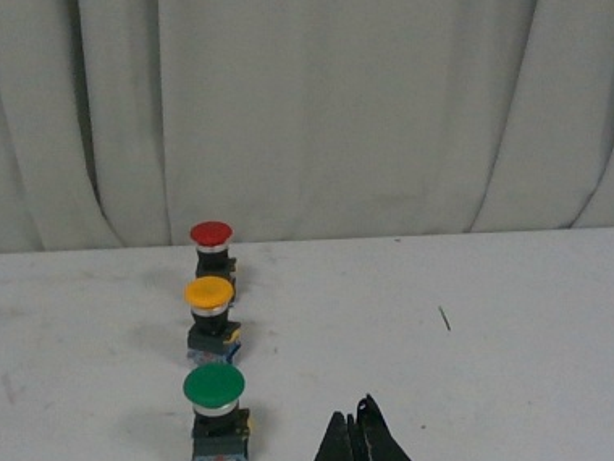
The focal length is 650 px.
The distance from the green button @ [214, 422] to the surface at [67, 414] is 15 cm.
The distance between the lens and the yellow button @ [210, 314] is 48 cm.
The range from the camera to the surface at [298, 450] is 44 cm.
